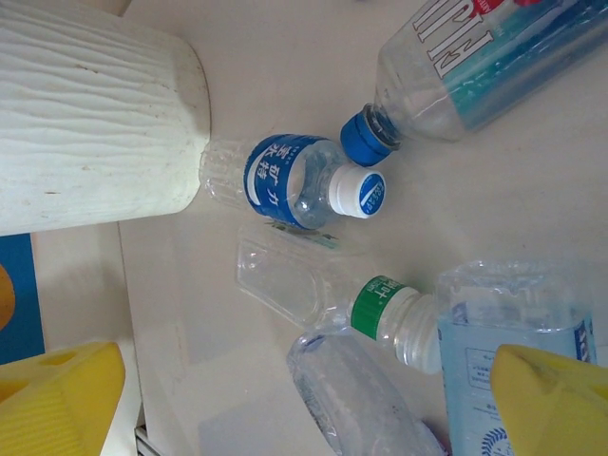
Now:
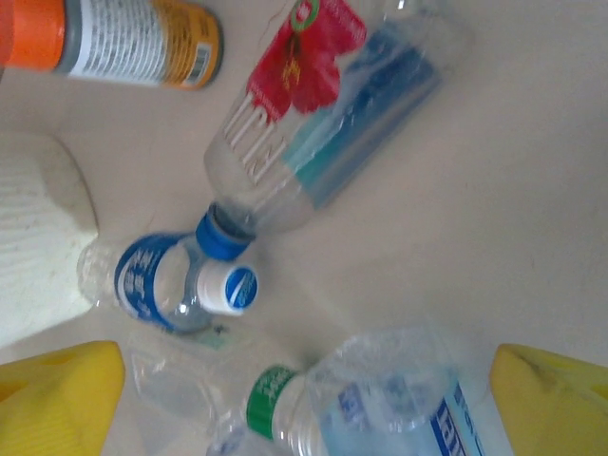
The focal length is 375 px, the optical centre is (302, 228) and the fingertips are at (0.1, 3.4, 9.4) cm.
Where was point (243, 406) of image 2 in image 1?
[351, 303]
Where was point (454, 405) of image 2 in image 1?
[588, 333]
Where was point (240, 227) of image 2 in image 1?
[392, 132]
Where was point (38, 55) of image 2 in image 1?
out of view
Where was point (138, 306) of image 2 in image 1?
[265, 194]
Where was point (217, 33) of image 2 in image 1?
out of view
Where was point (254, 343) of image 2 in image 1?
[363, 254]
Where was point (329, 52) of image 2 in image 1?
out of view
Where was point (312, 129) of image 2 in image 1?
[530, 21]
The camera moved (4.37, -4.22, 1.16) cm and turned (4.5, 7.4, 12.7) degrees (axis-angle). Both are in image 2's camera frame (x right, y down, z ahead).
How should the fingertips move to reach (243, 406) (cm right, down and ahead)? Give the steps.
Match in image 1: (351, 303)
Lens distortion: small
With the camera's turn undone = (351, 303) rotated by (-4.5, -7.4, -12.7) degrees = (322, 325)
Disparity in y = 325 − 406 = -81 px
Pixels from centre = 325 − 228 = 97 px
Depth = (focal length × move down − pixels from centre × move ahead) / disparity = (375 × (-4.22) − 97 × 1.16) / (-81) = (-1582.5 − 112.52) / (-81) = -1695.02 / (-81) = 20.9 cm
Right of the camera = (x − centre x) × depth / focal length = (243 − 302) × 20.9 / 375 = -3.3 cm
Down from the camera = (y − centre y) × depth / focal length = (406 − 228) × 20.9 / 375 = 9.9 cm
Offset = (right, down, depth) − fingertips = (-3.3, 9.9, 20.9) − (0.1, 3.4, 9.4) = (-3.4, 6.5, 11.5) cm
Would the fingertips close on that exact spot? no
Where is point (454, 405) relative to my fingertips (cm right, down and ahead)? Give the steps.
Match in image 1: (588, 333)
Lens distortion: small
With the camera's turn undone = (588, 333) rotated by (-4.5, -7.4, -12.7) degrees = (540, 298)
Disparity in y = 298 − 405 = -107 px
Pixels from centre = 298 − 228 = 70 px
Depth = (focal length × move down − pixels from centre × move ahead) / disparity = (375 × (-4.22) − 70 × 1.16) / (-107) = (-1582.5 − 81.2) / (-107) = -1663.7 / (-107) = 15.5 cm
Right of the camera = (x − centre x) × depth / focal length = (454 − 302) × 15.5 / 375 = 6.3 cm
Down from the camera = (y − centre y) × depth / focal length = (405 − 228) × 15.5 / 375 = 7.3 cm
Offset = (right, down, depth) − fingertips = (6.3, 7.3, 15.5) − (0.1, 3.4, 9.4) = (6.2, 3.9, 6.1) cm
Would the fingertips close on that exact spot? no
